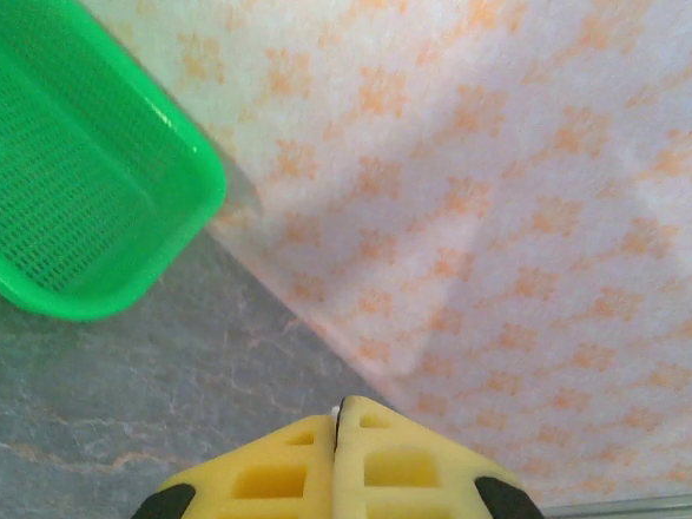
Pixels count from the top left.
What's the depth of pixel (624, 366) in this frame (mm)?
595
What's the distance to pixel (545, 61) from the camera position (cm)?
40.2
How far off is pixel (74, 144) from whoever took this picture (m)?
0.489
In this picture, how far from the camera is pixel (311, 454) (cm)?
7.2
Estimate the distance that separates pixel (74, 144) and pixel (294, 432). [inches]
20.5
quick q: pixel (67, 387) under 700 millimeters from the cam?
yes
